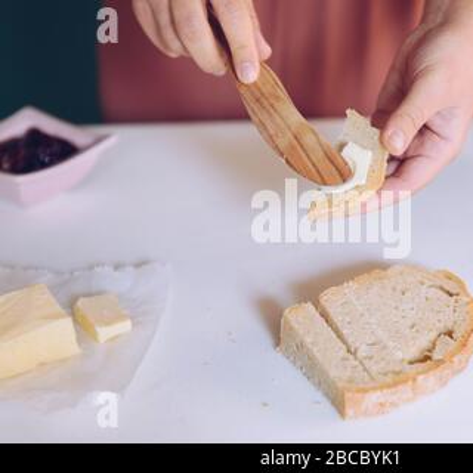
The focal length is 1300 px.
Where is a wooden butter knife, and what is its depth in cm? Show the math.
Position in the image: (286, 124)
Edge pixels: (209, 5), (336, 185)
Apparent size = √((336 − 209)² + (185 − 5)²) = 220 px
Real size ≈ 14.4 cm
Distance = focal length × real size / apparent size = 1300 × 14.4 / 220 = 85.1 cm
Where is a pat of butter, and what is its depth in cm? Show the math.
Position in the image: (102, 317)
Edge pixels: (74, 305), (130, 330)
Apparent size = √((130 − 74)² + (330 − 305)²) = 61 px
Real size ≈ 3.8 cm
Distance = focal length × real size / apparent size = 1300 × 3.8 / 61 = 81.0 cm
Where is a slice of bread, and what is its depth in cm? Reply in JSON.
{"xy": [383, 337], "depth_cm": 79.9}
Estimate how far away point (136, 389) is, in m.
0.773
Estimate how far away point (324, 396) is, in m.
0.772
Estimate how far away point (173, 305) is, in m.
0.845
